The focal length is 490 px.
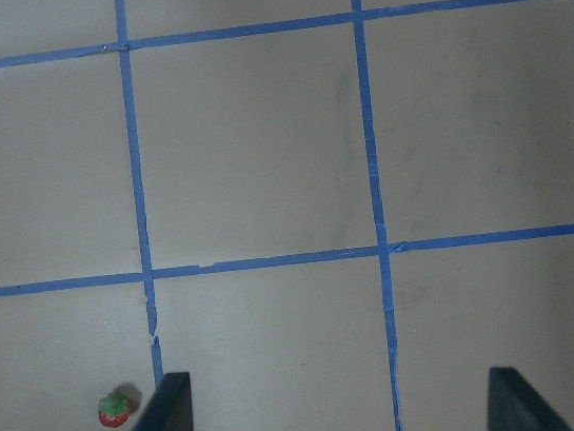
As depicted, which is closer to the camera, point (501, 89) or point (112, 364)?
point (501, 89)

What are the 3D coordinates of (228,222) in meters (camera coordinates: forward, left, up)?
(0.503, 0.060, -0.007)

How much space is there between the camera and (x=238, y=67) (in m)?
0.50

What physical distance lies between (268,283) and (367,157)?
16.3 centimetres

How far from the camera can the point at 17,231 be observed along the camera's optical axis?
516mm

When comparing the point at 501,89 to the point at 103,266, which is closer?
the point at 501,89

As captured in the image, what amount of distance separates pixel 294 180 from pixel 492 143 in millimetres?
202

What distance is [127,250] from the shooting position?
0.51 m

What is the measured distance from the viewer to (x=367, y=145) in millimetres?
491

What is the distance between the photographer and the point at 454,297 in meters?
0.49

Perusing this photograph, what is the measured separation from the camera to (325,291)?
1.637ft

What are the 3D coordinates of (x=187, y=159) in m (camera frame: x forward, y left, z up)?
(0.503, 0.101, 0.057)

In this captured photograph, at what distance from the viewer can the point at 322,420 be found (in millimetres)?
504

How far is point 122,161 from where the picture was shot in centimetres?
50.7

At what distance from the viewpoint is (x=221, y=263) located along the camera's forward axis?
50.5cm

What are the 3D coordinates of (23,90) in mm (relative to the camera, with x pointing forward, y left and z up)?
(511, 273, 130)

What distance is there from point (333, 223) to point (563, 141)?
0.800 ft

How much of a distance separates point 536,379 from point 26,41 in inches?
24.65

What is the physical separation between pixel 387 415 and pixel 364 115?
30.6 centimetres

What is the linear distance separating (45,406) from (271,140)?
1.195ft
